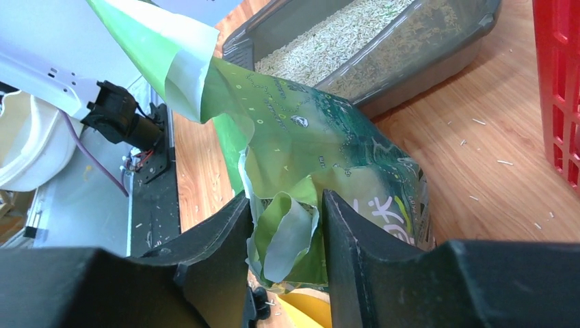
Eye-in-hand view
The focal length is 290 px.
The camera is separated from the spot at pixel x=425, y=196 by 0.22 m.
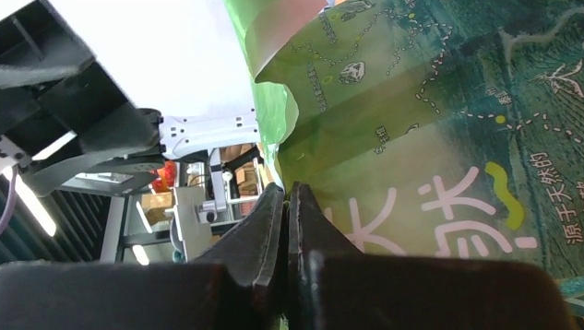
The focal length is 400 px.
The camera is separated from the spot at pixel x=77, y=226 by 2.99 m.
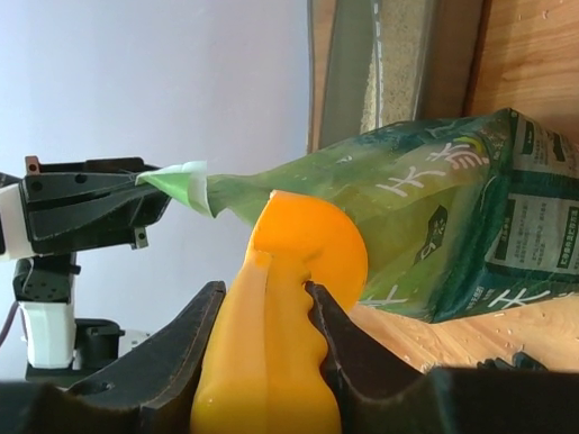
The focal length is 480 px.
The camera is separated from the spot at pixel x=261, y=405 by 0.07 m.
